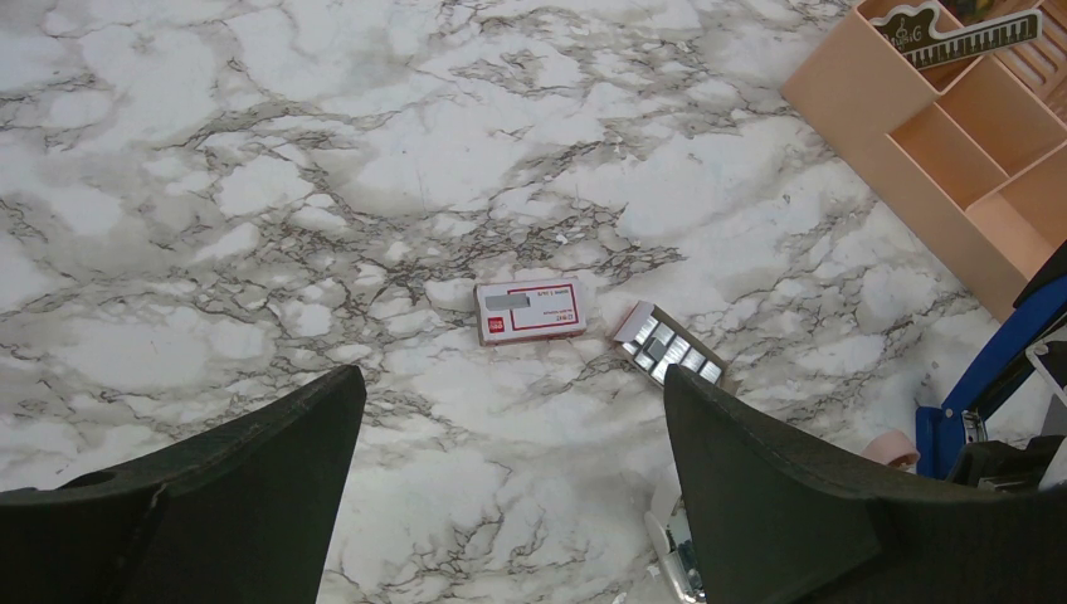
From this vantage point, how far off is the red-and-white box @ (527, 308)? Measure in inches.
The camera is 13.7 in from the red-and-white box @ (527, 308).
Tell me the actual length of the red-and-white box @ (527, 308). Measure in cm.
6.8 cm end to end.
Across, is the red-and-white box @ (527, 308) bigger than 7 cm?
Nope
